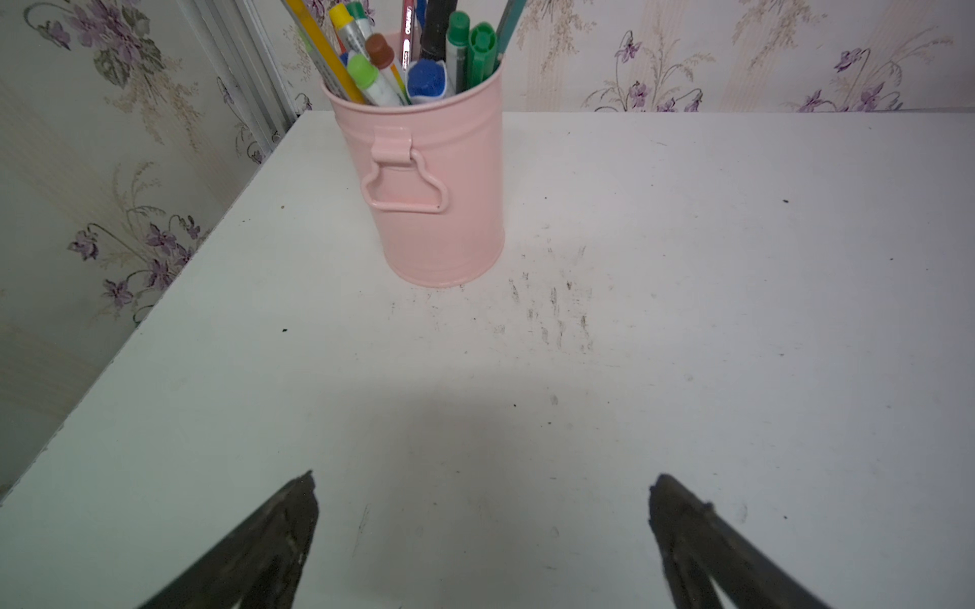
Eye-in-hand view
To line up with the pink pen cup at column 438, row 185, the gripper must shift left.
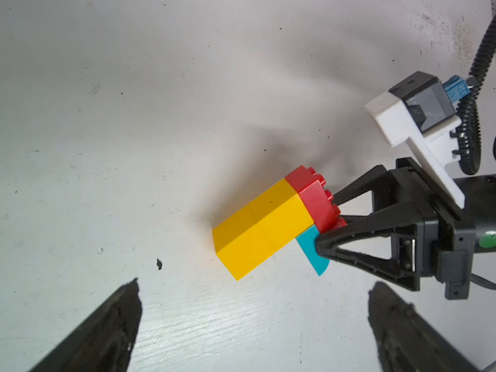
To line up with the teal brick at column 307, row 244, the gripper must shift right.
